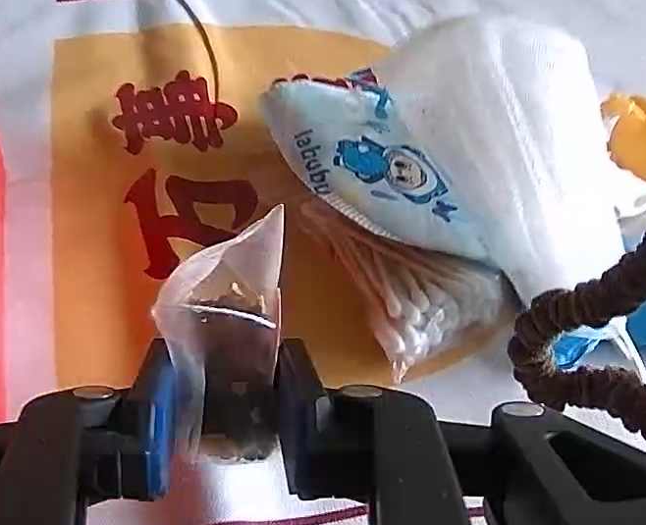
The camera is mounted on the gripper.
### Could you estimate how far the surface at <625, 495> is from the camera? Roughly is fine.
It's 80 mm away.

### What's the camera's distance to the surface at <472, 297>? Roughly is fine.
It's roughly 241 mm from the lens.

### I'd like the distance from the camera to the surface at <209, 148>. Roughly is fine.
299 mm from the camera.

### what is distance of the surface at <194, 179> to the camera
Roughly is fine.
Roughly 284 mm from the viewpoint.

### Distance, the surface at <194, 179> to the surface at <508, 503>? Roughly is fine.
roughly 219 mm

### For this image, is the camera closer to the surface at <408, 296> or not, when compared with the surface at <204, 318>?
No.

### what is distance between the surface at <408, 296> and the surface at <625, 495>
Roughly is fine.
About 159 mm apart.

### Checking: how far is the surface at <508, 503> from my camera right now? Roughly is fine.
It's roughly 87 mm from the lens.

